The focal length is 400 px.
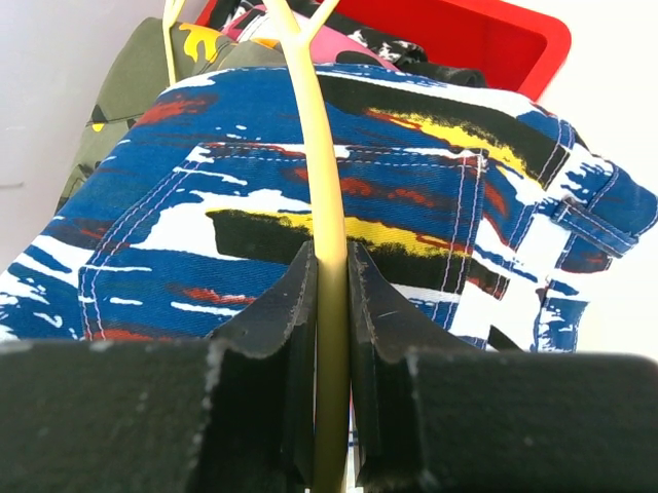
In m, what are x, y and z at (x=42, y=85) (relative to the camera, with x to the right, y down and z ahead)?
(-0.233, -0.142, 0.333)

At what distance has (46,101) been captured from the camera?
0.340m

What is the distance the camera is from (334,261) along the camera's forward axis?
0.136m

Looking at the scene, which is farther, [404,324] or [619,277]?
[619,277]

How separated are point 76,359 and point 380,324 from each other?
62 mm

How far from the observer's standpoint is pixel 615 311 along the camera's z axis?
0.961ft

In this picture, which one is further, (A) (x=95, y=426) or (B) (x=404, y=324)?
(B) (x=404, y=324)

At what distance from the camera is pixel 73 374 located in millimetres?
38

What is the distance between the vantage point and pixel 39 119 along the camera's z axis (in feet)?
1.129

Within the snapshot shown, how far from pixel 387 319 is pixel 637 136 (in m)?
0.339

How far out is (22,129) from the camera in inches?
13.33

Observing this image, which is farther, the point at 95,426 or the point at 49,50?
the point at 49,50

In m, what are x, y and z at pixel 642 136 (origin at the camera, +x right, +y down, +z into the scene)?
(0.247, -0.096, 0.312)

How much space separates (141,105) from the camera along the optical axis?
0.877 ft

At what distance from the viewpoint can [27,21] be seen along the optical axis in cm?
30.4

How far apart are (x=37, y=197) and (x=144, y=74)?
0.633ft

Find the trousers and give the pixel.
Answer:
[432, 196]

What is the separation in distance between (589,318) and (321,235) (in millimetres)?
258

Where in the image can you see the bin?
[503,46]
